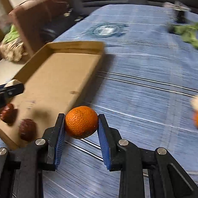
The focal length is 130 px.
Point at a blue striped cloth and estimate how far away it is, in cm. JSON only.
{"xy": [145, 85], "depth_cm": 22.9}
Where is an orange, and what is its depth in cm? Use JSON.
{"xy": [81, 121], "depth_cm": 10.6}
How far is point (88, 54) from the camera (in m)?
0.349
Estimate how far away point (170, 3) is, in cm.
61.9
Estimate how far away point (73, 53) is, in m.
0.376
